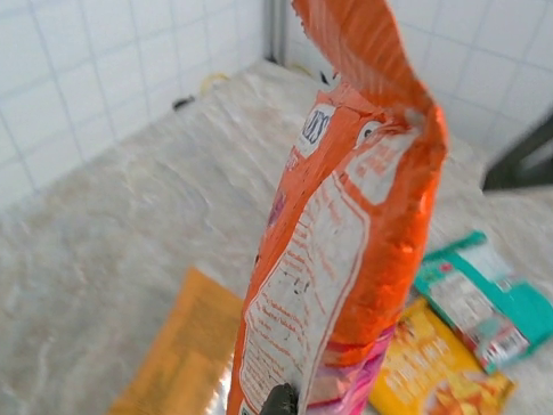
To put the yellow-orange packet at (432, 392) at the teal packet at (501, 315), which way in the frame must it move? Answer with up or down.
Answer: Up
width of the teal packet at (501, 315) more than 9 cm?
Answer: Yes
To get the teal packet at (501, 315) to the horizontal middle of the wrist-camera image, which way does it need to be moved sideways?
Answer: Left
For the yellow-orange packet at (432, 392) to end up horizontally centred in the image, which way sideways does it need to move?
Answer: Left
